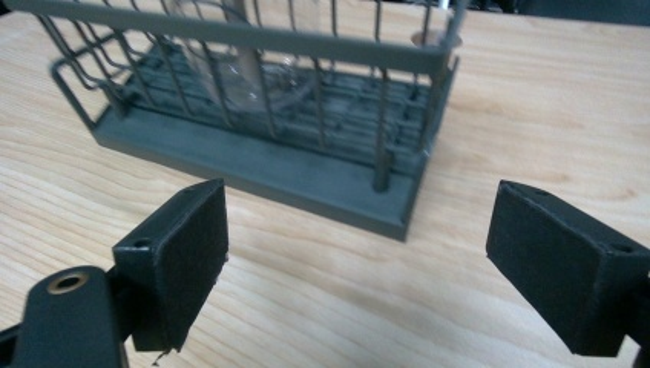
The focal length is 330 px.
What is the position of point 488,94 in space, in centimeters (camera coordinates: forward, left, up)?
(26.4, -13.0, 7.1)

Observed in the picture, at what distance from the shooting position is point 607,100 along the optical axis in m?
0.251

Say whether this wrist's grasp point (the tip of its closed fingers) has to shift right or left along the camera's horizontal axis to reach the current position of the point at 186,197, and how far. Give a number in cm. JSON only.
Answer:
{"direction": "left", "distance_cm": 4.3}

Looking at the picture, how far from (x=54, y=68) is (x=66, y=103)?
0.329ft

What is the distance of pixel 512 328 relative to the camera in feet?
0.474

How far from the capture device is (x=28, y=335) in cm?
4.8

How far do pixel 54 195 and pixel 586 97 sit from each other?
0.386 metres

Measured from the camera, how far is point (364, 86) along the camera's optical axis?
0.209m

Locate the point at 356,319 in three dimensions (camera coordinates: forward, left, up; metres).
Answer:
(0.150, -0.014, -0.062)

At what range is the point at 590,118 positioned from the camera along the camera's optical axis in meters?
0.238

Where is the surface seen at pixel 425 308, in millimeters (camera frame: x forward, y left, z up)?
(152, -46, -57)

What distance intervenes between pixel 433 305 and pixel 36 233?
223 mm

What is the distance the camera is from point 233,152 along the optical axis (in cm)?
20.6

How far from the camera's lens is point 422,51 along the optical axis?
0.104 metres

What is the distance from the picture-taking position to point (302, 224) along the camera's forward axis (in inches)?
7.37

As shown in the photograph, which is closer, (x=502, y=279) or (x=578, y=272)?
(x=578, y=272)

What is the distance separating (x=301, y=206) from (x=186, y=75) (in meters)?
0.135

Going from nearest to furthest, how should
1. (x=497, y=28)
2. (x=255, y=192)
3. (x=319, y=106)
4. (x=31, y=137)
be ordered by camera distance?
(x=319, y=106) → (x=255, y=192) → (x=31, y=137) → (x=497, y=28)

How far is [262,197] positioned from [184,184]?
0.055 metres

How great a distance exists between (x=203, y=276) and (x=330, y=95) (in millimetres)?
155

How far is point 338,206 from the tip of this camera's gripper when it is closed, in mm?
66

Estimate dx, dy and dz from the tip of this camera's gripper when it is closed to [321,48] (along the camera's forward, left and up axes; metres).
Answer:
(0.006, 0.010, 0.055)

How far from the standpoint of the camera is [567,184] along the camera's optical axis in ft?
0.648

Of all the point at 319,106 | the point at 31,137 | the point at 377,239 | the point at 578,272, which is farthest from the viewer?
the point at 31,137

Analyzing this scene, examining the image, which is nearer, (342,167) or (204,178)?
(342,167)

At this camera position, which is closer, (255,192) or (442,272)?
(442,272)

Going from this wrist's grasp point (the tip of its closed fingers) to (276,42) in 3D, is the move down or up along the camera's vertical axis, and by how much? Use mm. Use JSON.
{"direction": "up", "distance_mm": 59}
